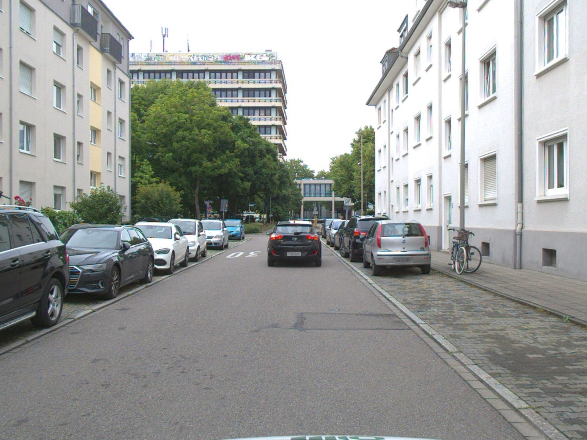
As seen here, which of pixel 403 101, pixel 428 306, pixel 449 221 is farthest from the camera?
pixel 403 101

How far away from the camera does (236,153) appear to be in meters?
63.5

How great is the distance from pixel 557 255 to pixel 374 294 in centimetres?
513

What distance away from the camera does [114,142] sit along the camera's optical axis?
141 ft

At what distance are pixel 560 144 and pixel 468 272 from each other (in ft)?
12.8

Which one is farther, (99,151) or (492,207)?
(99,151)

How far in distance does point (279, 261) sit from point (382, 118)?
25948mm

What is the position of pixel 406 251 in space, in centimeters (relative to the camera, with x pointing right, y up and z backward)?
(307, -82, -1608)

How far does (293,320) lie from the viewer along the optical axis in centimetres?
916

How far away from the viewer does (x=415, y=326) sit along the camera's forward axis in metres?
8.64

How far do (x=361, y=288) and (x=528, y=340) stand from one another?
6.19m

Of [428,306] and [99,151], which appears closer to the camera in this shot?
[428,306]

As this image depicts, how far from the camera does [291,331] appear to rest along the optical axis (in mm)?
8201

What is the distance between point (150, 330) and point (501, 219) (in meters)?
12.3

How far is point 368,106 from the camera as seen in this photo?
4695 cm

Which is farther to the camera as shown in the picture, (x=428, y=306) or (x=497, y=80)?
(x=497, y=80)

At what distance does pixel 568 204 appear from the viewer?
44.9 feet

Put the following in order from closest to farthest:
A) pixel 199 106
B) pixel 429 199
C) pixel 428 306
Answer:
pixel 428 306 < pixel 429 199 < pixel 199 106

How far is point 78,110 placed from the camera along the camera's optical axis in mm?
36596

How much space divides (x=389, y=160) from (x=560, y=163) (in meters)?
25.6

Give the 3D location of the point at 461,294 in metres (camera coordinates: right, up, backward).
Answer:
(3.43, -1.45, -12.01)

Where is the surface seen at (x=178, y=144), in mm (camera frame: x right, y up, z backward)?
(-11449, 7166, -59272)

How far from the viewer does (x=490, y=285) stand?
13.1m
